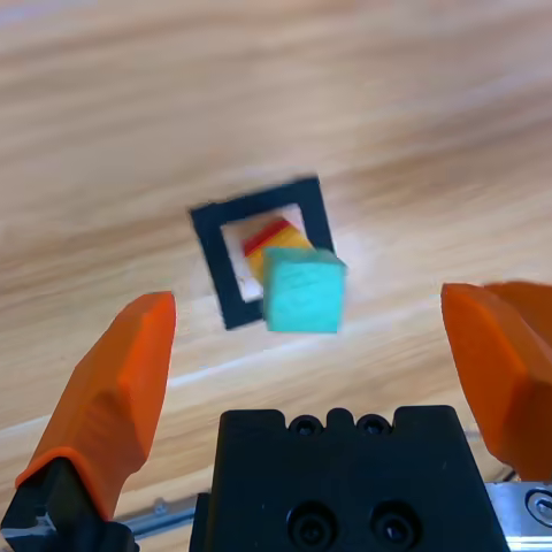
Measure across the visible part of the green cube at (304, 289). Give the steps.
True size ≈ 4.7 cm
Edge pixels: (304, 248), (304, 331)
Apparent size = 331 - 248 = 83 px
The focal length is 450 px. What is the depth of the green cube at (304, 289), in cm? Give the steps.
Depth = focal length × true size / apparent size = 450 × 4.7 / 83 = 25.5 cm
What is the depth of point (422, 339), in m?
0.398
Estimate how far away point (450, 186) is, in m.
0.367
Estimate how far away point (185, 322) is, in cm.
36.4
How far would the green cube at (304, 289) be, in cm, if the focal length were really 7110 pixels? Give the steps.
Depth = focal length × true size / apparent size = 7110 × 4.7 / 83 = 402.6 cm
